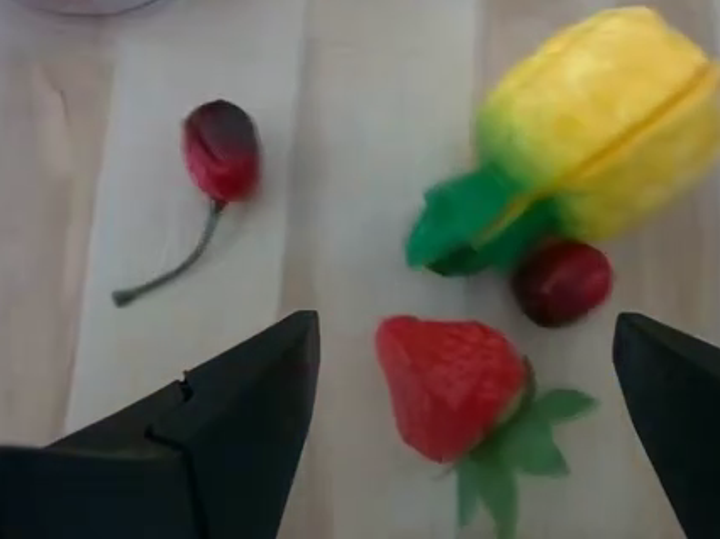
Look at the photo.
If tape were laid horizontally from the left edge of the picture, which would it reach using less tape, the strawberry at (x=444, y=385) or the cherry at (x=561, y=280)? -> the strawberry
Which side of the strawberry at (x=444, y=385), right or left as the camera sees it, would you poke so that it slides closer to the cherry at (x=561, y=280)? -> left
